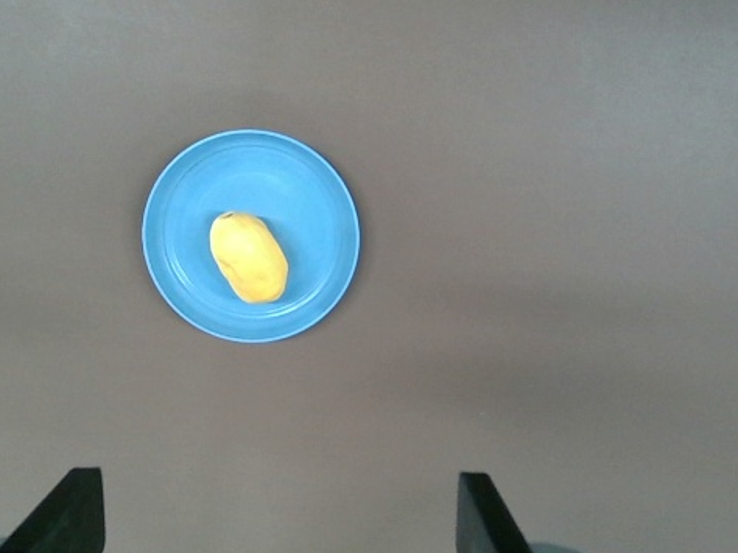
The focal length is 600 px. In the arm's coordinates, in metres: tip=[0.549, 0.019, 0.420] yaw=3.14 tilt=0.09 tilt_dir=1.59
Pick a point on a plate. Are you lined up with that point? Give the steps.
Plate: pixel (251, 170)
Where the gripper would land: (309, 239)
Error right in the image ~ -0.051 m
Error up in the image ~ 0.065 m
Image right, in the arm's axes = (cos(yaw), sin(yaw)) = (cos(3.14), sin(3.14)) = (-1.000, 0.002)
Image up, in the arm's axes = (-sin(yaw), cos(yaw)) = (-0.002, -1.000)
Move = error right * image right + error up * image up = -0.051 * (-1.000, 0.002) + 0.065 * (-0.002, -1.000) = (0.051, -0.065) m
Goal = tip + move = (0.549, 0.019) + (0.051, -0.065) = (0.600, -0.046) m
Length of the move = sqrt(0.051**2 + (-0.065)**2) = 0.083 m
Lined up (within 0.02 m)? 0.083 >= 0.02, so no
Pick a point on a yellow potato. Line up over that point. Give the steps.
Yellow potato: pixel (248, 254)
Where the gripper would land: (309, 239)
Error right in the image ~ -0.052 m
Error up in the image ~ -0.005 m
Image right, in the arm's axes = (cos(yaw), sin(yaw)) = (cos(3.14), sin(3.14)) = (-1.000, 0.002)
Image up, in the arm's axes = (-sin(yaw), cos(yaw)) = (-0.002, -1.000)
Move = error right * image right + error up * image up = -0.052 * (-1.000, 0.002) + (-0.005) * (-0.002, -1.000) = (0.052, 0.005) m
Goal = tip + move = (0.549, 0.019) + (0.052, 0.005) = (0.601, 0.024) m
Length of the move = sqrt(0.052**2 + 0.005**2) = 0.052 m
Lined up before moving (within 0.02 m)? 0.052 >= 0.02, so no
